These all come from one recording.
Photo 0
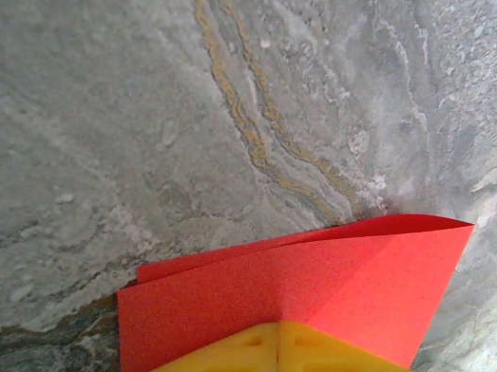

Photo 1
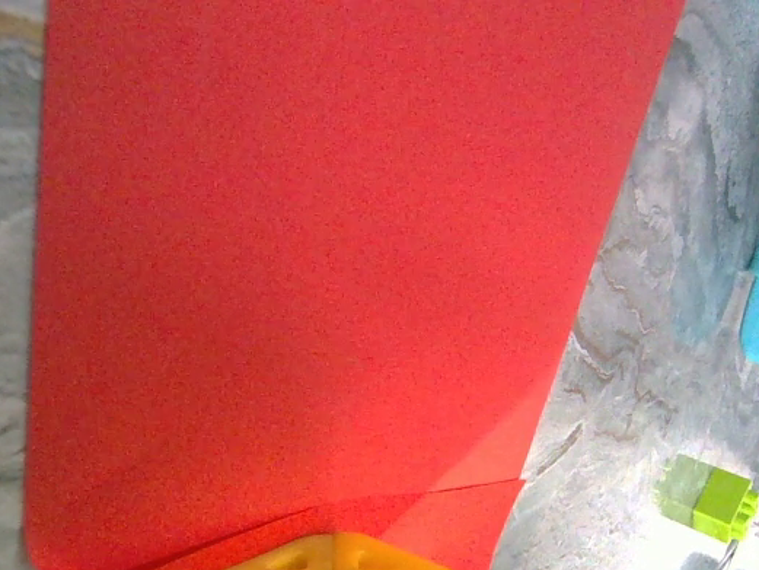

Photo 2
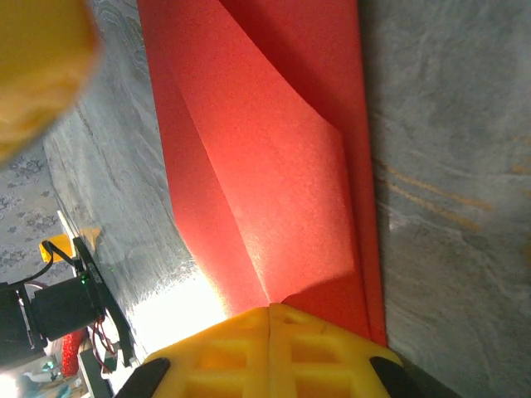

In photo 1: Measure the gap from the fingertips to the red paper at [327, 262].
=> 2 in
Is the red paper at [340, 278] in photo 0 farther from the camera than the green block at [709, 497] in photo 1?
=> No
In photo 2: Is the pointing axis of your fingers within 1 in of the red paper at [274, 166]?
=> No
